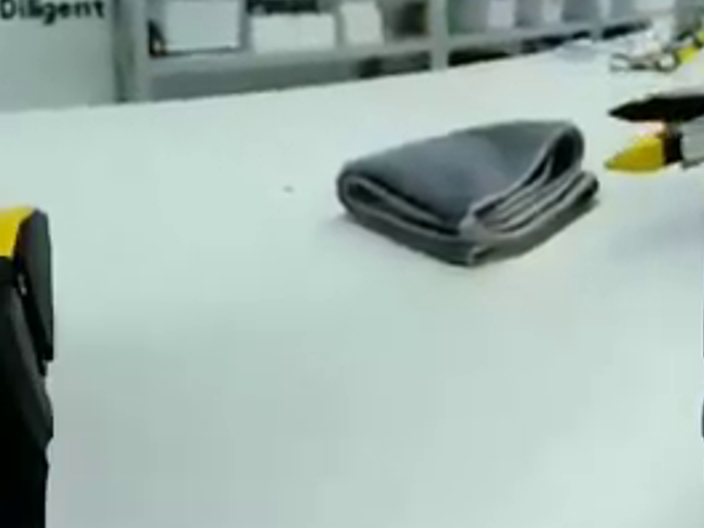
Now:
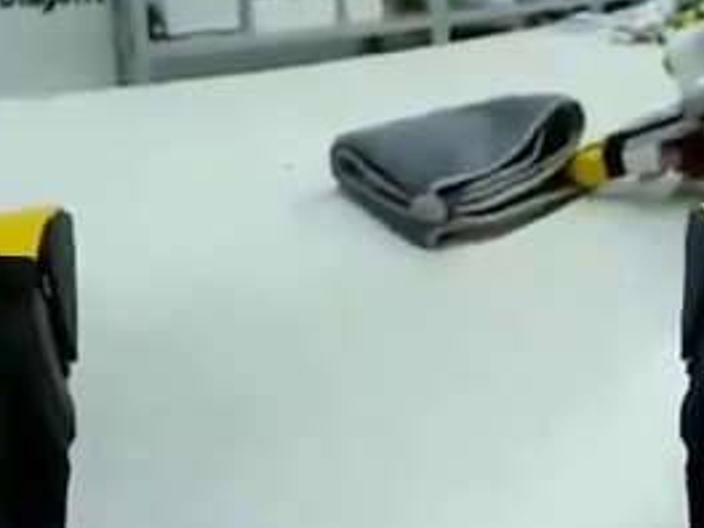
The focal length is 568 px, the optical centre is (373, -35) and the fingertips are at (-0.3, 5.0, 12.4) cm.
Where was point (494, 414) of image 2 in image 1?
[501, 430]
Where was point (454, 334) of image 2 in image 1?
[462, 353]
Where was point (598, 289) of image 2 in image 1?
[605, 311]
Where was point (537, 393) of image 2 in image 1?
[546, 410]
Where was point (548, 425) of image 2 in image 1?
[556, 441]
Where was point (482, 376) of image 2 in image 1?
[490, 393]
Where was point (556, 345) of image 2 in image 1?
[565, 364]
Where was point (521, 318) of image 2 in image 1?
[529, 338]
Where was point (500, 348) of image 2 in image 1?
[508, 366]
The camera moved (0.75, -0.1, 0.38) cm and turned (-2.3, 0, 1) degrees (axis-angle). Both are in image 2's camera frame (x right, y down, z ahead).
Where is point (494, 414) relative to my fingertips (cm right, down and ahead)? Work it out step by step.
Same point in image 1: (501, 430)
Lens distortion: too large to triangulate
Depth ~ 18.8 cm
Right of the camera ~ 5.4 cm
Down from the camera ~ 19.8 cm
Offset = (right, down, depth) - fingertips = (5.4, 19.8, 18.8) - (-0.3, 5.0, 12.4) = (5.7, 14.8, 6.4) cm
Between the fingers? no
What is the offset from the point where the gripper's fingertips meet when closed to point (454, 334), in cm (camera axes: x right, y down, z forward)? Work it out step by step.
Same point in image 1: (462, 353)
Lens distortion: too large to triangulate
Depth ~ 25.9 cm
Right of the camera ~ 4.4 cm
Down from the camera ~ 20.0 cm
Offset = (right, down, depth) - fingertips = (4.4, 20.0, 25.9) - (-0.3, 5.0, 12.4) = (4.7, 15.0, 13.5) cm
Between the fingers? no
